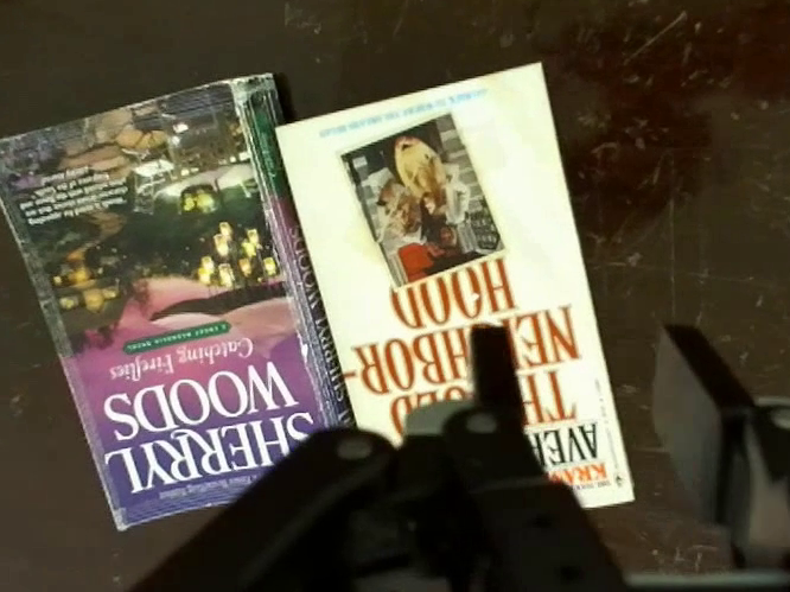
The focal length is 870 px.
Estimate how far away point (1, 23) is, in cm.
37.8
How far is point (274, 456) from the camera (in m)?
0.400
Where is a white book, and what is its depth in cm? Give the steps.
Pixel: (424, 172)
Endpoints: (335, 340), (588, 281)
Apparent size = √((588 - 335)² + (340 - 281)²) = 260 px
Real size ≈ 11.1 cm
Depth = focal length · real size / apparent size = 870 · 11.1 / 260 = 37.1 cm
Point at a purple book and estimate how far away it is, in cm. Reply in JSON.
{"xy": [145, 204], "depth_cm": 38.3}
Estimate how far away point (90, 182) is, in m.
0.385
